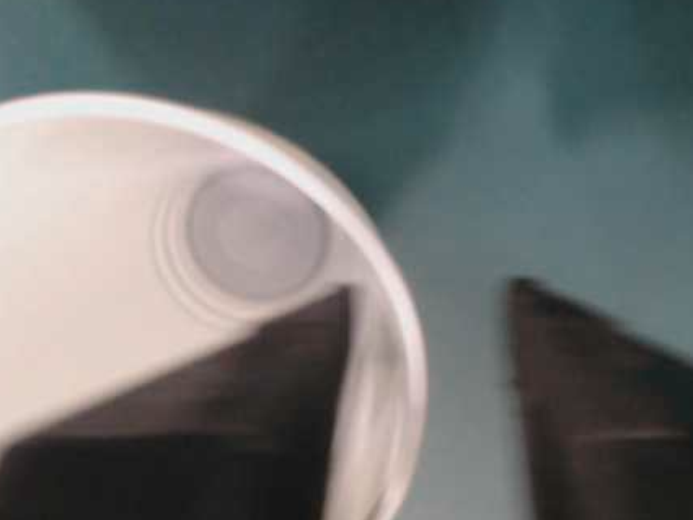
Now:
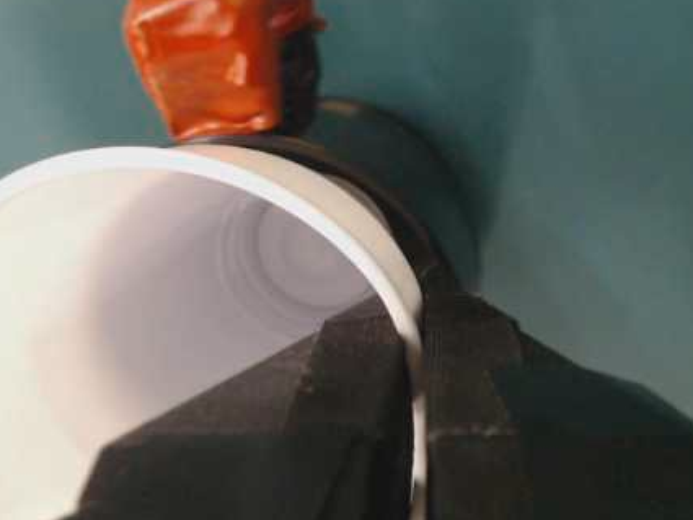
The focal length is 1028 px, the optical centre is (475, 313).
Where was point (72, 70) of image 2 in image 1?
out of view
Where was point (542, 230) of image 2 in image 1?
out of view
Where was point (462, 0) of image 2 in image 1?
out of view
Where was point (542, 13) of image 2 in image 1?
out of view
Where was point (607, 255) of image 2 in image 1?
out of view
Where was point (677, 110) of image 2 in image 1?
out of view
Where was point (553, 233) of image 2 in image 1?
out of view
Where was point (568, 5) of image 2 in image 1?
out of view
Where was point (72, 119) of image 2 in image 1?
out of view
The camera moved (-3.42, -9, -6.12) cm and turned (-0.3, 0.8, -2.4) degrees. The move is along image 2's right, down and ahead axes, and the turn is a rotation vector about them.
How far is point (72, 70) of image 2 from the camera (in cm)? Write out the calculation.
Match in image 1: out of view, so can't triangulate
Depth by eye ≈ 22.2 cm
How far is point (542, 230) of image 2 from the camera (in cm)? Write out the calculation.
Match in image 1: out of view, so can't triangulate
Depth by eye ≈ 22.9 cm
